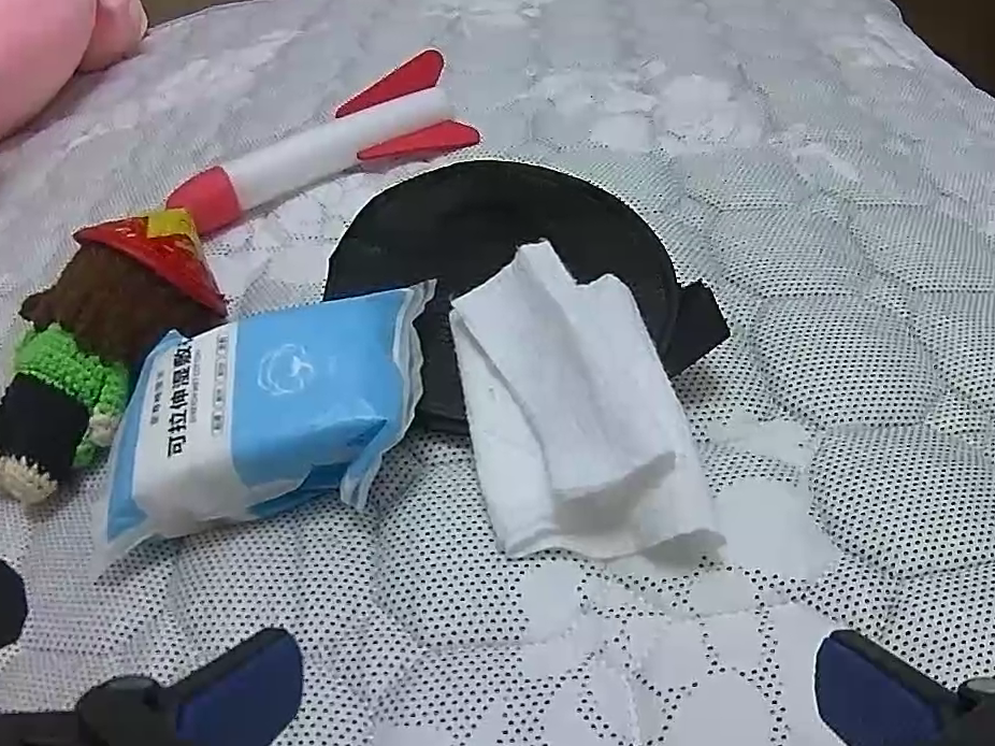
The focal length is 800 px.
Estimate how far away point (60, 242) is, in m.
0.388
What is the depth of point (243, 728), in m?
0.109
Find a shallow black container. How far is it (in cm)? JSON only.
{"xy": [513, 220], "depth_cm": 27.4}
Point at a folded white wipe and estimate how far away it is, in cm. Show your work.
Pixel: (588, 414)
Edges: (472, 447), (673, 388)
Apparent span = √((673 − 472)² + (447 − 388)²) = 209 px
Physical span ≈ 6.5 cm
Distance = focal length × physical span / apparent span = 800 × 6.5 / 209 = 24.9 cm
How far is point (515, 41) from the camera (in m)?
0.530
